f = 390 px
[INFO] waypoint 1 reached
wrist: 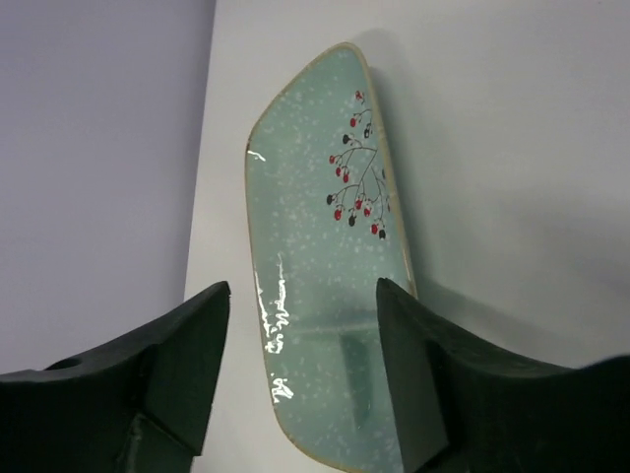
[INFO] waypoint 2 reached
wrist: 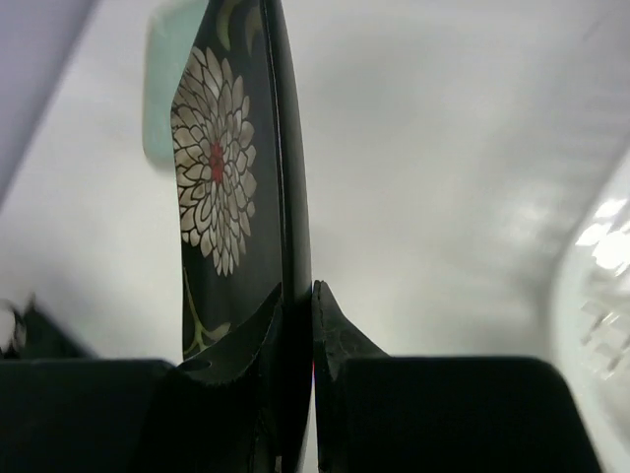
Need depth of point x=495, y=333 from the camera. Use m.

0.309 metres.

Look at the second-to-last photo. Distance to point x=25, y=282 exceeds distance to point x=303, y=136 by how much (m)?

0.177 metres.

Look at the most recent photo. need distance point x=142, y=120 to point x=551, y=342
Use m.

0.489 metres.

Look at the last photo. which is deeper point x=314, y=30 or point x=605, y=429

Point x=314, y=30.

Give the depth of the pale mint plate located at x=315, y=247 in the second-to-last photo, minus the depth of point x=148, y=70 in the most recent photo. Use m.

-0.259 metres.

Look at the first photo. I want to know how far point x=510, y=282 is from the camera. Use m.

0.149 metres.

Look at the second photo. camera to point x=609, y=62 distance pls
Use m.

0.316 metres.

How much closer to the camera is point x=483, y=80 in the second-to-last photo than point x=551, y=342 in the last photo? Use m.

0.135 metres.

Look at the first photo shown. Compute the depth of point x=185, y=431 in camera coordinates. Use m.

0.100 metres.

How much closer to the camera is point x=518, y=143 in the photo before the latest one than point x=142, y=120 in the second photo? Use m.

0.329 metres.

